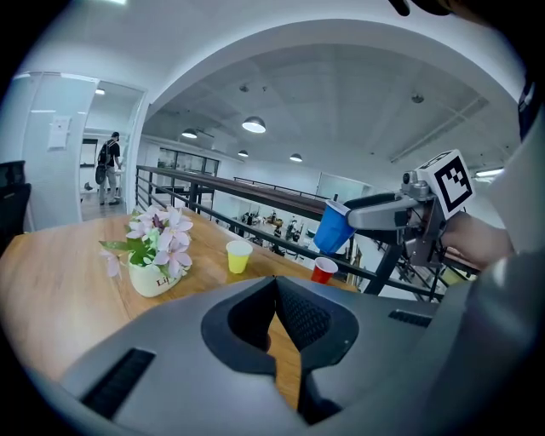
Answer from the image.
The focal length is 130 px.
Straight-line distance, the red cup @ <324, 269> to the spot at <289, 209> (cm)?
Roughly 29.5cm in a straight line.

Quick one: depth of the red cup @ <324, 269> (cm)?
Depth: 36.8cm.

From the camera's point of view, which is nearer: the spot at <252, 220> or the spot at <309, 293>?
Going with the spot at <309, 293>.

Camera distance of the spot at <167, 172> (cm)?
Around 106.7cm.

